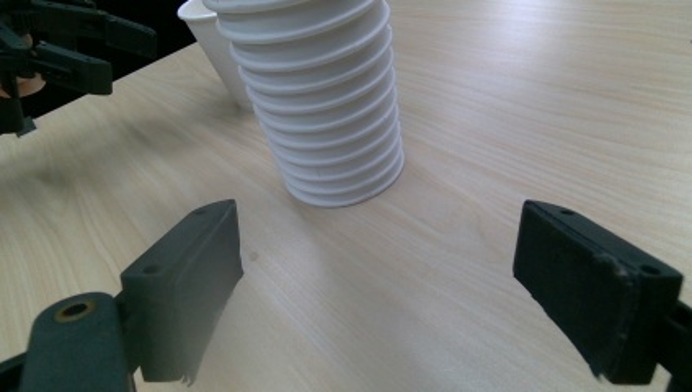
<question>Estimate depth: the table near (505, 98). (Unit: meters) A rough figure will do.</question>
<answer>About 0.27 m from the camera.</answer>
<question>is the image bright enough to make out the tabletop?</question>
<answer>yes, it's well lit</answer>
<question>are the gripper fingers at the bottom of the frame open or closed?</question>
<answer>open</answer>
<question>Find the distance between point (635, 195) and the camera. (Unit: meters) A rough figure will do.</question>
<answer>It's about 0.19 m away.</answer>
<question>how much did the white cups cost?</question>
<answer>can't tell from the photo</answer>
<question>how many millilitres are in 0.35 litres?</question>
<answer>350 ml</answer>
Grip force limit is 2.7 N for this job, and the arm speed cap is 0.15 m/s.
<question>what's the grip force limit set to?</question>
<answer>2.7 N</answer>
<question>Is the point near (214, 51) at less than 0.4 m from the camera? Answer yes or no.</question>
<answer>Yes</answer>
